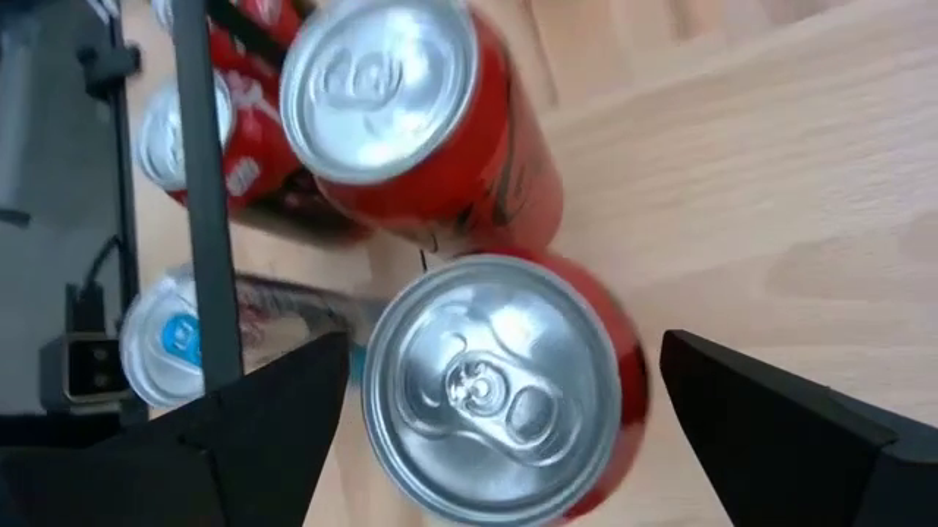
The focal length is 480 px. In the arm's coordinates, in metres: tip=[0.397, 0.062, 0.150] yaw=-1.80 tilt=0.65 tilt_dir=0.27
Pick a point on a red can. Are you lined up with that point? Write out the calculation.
Red can: pixel (491, 388)
Where the gripper would land, going straight down: (510, 347)
Gap right in the image ≈ -0.001 m
Gap up in the image ≈ -0.008 m
Image right, in the arm's axes = (cos(yaw), sin(yaw)) = (cos(-1.80), sin(-1.80)) = (-0.227, -0.974)
Image up, in the arm's axes = (-sin(yaw), cos(yaw)) = (0.974, -0.227)
Move = gap right · image right + gap up · image up = -0.001 · (-0.227, -0.974) + (-0.008) · (0.974, -0.227) = (-0.008, 0.003) m
New position = tip + move = (0.397, 0.062) + (-0.008, 0.003) = (0.389, 0.065) m
Length of the move = √((-0.008)² + 0.003²) = 0.009 m
Lined up (within 0.02 m)? 0.009 < 0.02, so yes
